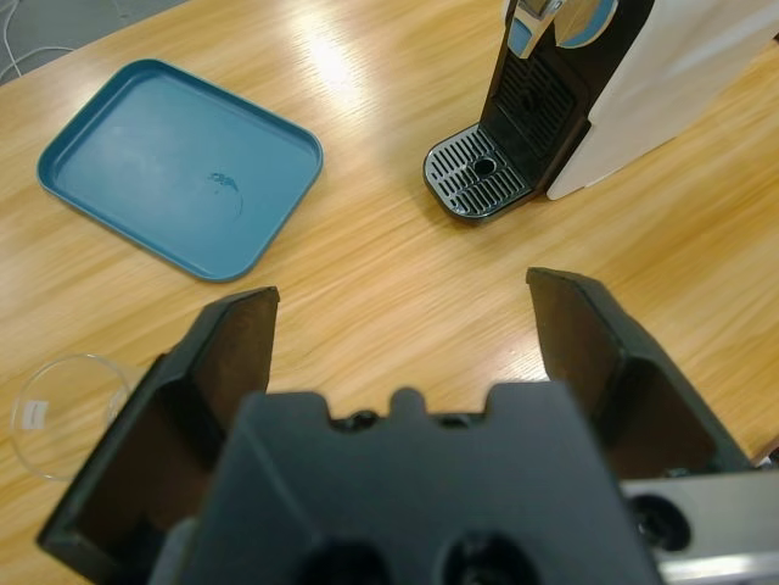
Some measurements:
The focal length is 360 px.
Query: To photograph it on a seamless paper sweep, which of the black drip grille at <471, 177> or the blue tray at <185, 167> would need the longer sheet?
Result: The blue tray
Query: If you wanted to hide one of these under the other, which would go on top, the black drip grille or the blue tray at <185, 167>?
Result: The blue tray
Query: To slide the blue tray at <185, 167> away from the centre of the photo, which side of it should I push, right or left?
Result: Right
